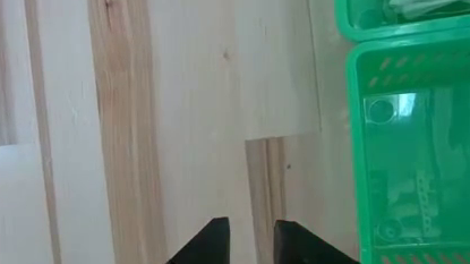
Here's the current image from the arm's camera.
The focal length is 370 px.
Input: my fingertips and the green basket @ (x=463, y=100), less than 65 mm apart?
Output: No
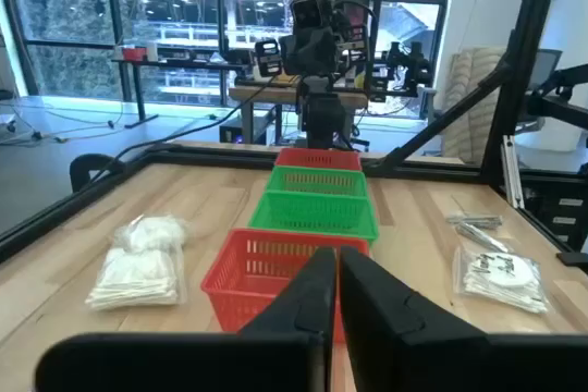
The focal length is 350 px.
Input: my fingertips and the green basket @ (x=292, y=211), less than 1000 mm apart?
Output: Yes
